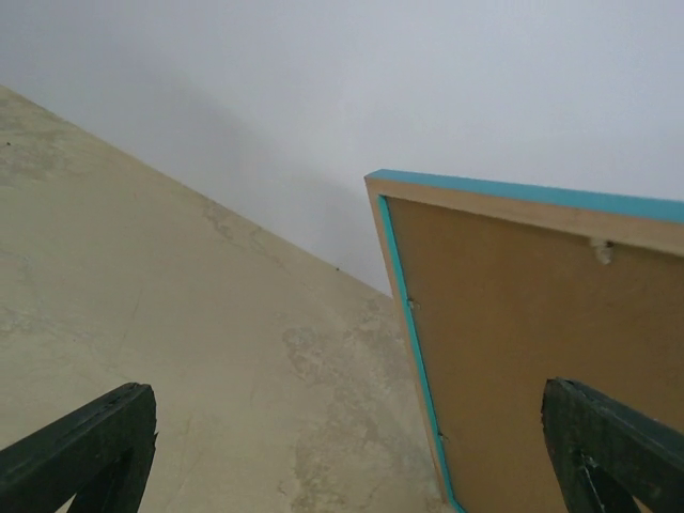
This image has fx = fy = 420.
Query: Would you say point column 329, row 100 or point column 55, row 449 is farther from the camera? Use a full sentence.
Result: Ranking point column 329, row 100 and point column 55, row 449 by depth, the farther comes out as point column 329, row 100.
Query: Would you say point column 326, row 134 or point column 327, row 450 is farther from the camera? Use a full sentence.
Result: Ranking point column 326, row 134 and point column 327, row 450 by depth, the farther comes out as point column 326, row 134.
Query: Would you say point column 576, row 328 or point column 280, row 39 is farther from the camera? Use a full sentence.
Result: Ranking point column 576, row 328 and point column 280, row 39 by depth, the farther comes out as point column 280, row 39.
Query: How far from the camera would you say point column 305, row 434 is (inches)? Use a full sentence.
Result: Point column 305, row 434 lies at roughly 18.4 inches from the camera.
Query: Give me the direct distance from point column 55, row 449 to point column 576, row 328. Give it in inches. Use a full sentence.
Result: From point column 55, row 449 to point column 576, row 328 it is 9.0 inches.
